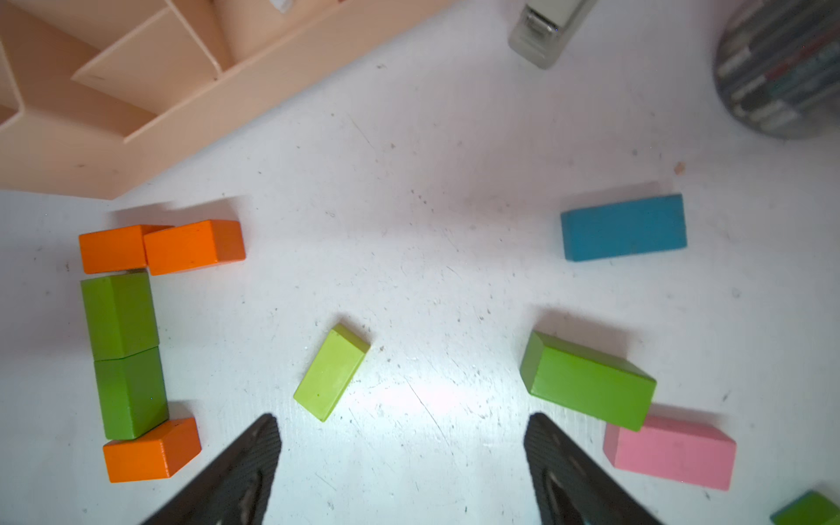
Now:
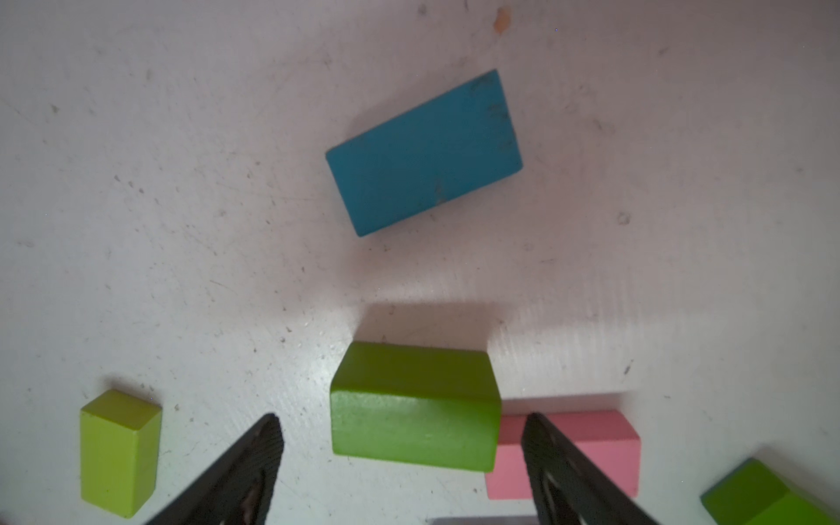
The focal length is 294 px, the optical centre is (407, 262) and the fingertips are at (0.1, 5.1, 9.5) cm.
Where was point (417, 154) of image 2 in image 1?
[623, 225]
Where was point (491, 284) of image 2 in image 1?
[640, 314]
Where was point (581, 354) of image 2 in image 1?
[693, 378]
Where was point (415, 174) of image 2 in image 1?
[619, 235]
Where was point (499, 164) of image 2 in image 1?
[673, 242]
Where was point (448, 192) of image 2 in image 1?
[637, 250]
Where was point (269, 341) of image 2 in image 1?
[471, 316]
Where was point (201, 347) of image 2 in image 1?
[420, 309]
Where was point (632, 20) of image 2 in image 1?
[755, 184]
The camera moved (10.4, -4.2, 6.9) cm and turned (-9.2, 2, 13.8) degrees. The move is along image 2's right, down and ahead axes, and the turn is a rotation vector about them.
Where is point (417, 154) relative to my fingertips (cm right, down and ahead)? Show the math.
Same point in image 1: (623, 225)
Lens distortion: small
With the camera's turn undone = (623, 225) rotated by (9.2, -2, -13.8) degrees = (596, 126)
Parallax in x = 596 - 417 = 179 px
Pixels from centre = 596 - 407 = 189 px
Depth = (focal length * move right - pixels from centre * move ahead) / parallax = (294 * 10.4 - 189 * 6.9) / 179 = (3057.6 - 1304.1) / 179 = 1753.5 / 179 = 9.8 cm
Right of the camera ≈ 0.3 cm
Down from the camera ≈ -3.4 cm
From the fingertips = (right, down, depth) - fingertips = (0.3, -3.4, 9.8) - (0.1, 5.1, 9.5) = (0.2, -8.5, 0.3) cm
Between the fingers? no
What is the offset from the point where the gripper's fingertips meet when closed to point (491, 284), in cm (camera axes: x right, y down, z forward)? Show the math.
Same point in image 1: (640, 314)
Lens distortion: small
With the camera's turn undone = (640, 314) rotated by (9.2, -2, -13.8) degrees = (624, 212)
Parallax in x = 624 - 491 = 133 px
Pixels from centre = 624 - 407 = 217 px
Depth = (focal length * move right - pixels from centre * move ahead) / parallax = (294 * 10.4 - 217 * 6.9) / 133 = (3057.6 - 1497.3) / 133 = 1560.3 / 133 = 11.7 cm
Right of the camera = (x - centre x) * depth / focal length = (491 - 407) * 11.7 / 294 = 3.3 cm
Down from the camera = (y - centre y) * depth / focal length = (284 - 262) * 11.7 / 294 = 0.9 cm
From the fingertips = (right, down, depth) - fingertips = (3.3, 0.9, 11.7) - (0.1, 5.1, 9.5) = (3.2, -4.2, 2.2) cm
Between the fingers? no
